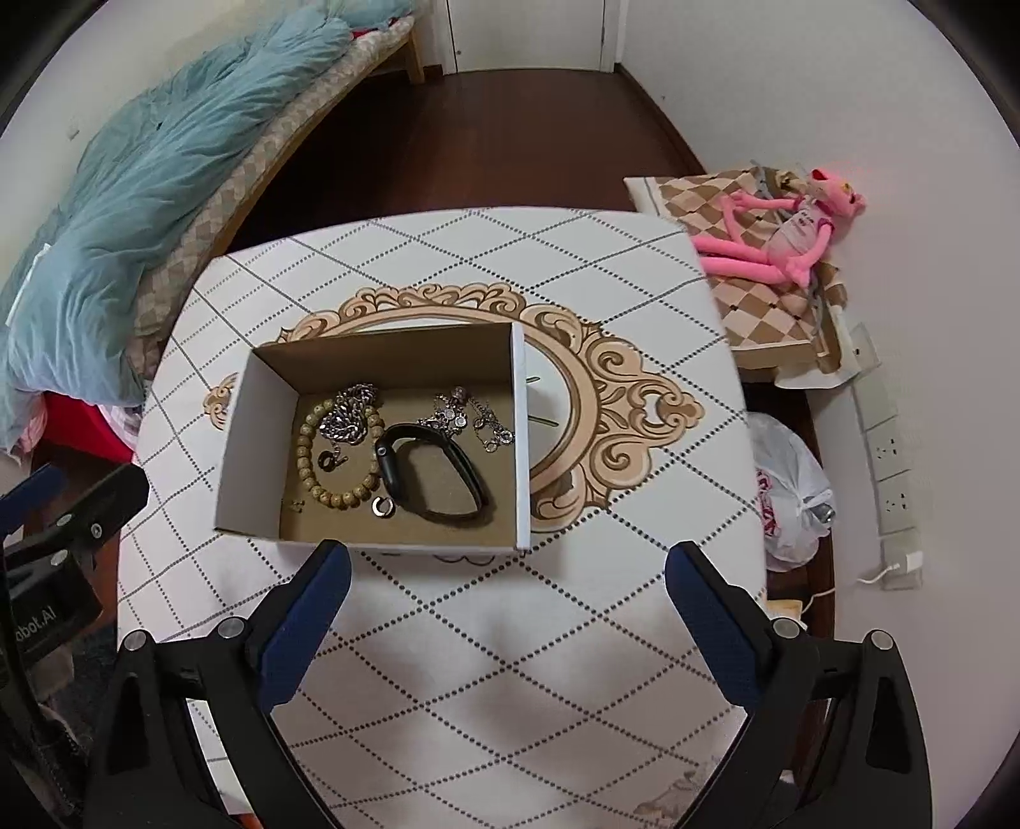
From the image, the width of the black wristband is estimated at 5.3 cm.
When the pink plush toy and the black wristband are compared by camera distance, the farther is the pink plush toy.
Looking through the camera, the box is about 24.7 cm away.
The distance from the camera to the plastic bag is 49.9 cm.
